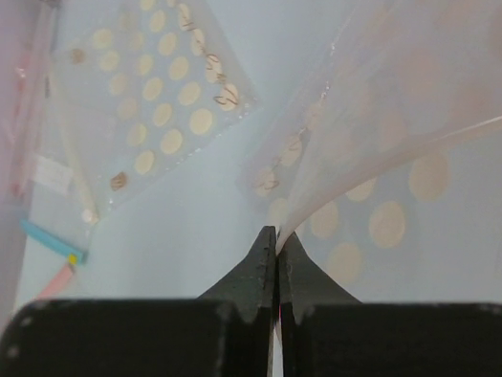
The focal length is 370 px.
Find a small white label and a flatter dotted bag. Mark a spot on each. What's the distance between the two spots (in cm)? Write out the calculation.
Small white label: at (53, 174), depth ≈ 48.3 cm
Flatter dotted bag: at (155, 82), depth ≈ 44.9 cm
Gap across the image ≈ 18.3 cm
Depth gap = 48.3 - 44.9 = 3.4 cm
Straight-line distance = √(gap across the image² + depth gap²) = √(18.3² + 3.4²) = 18.6 cm
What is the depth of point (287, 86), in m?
0.377
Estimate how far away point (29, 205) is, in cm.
49.4
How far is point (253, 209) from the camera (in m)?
0.365
